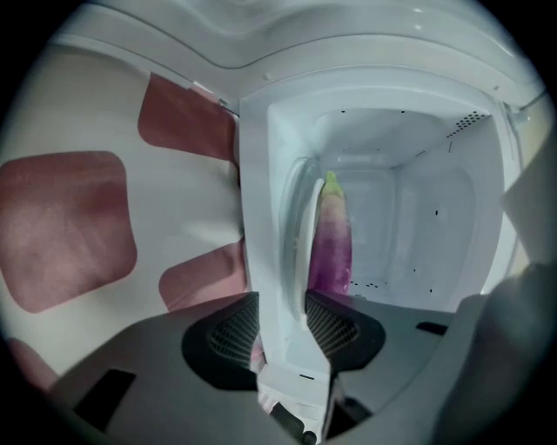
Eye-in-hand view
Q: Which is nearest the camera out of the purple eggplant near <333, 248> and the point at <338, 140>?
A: the purple eggplant near <333, 248>
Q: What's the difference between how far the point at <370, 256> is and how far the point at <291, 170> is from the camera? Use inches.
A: 6.6 in
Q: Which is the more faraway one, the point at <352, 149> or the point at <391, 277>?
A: the point at <391, 277>
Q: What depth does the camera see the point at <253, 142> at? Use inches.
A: 3.5 in
